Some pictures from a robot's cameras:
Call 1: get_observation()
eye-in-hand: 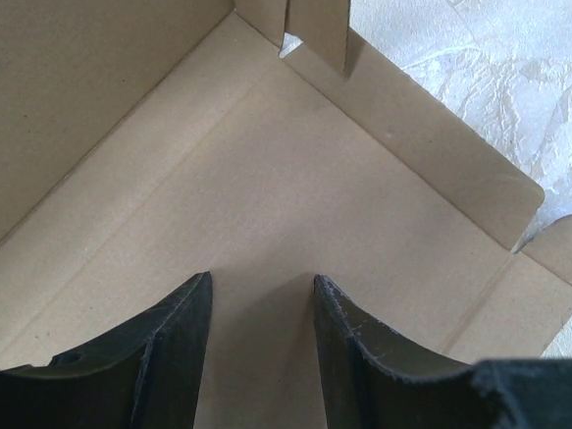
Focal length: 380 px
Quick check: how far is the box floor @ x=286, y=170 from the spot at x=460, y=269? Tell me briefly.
The distance is about 83 millimetres.
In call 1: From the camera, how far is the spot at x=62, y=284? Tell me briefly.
About 147 millimetres.
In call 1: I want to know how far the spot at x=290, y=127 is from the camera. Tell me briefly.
Its depth is about 163 millimetres.
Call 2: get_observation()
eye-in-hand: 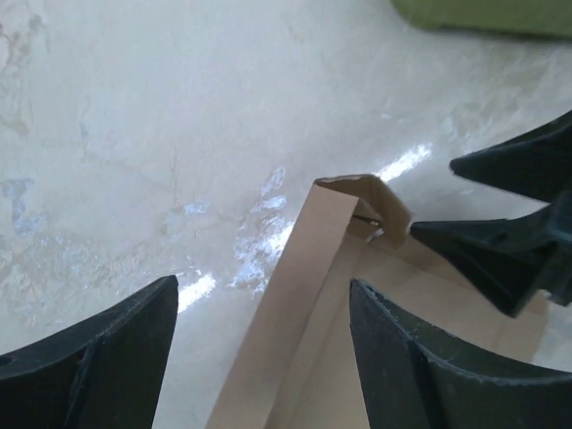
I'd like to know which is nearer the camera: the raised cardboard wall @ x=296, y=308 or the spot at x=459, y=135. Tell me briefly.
The raised cardboard wall @ x=296, y=308 is closer to the camera.
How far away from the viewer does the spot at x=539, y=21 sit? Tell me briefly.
Estimated at 313 millimetres.
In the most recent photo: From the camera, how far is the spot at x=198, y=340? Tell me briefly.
About 329 millimetres.
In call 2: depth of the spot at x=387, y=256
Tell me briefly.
332 millimetres, roughly.
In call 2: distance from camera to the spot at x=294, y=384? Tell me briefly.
Depth: 320 millimetres.
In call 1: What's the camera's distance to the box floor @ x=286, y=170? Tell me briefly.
I'd estimate 160 millimetres.
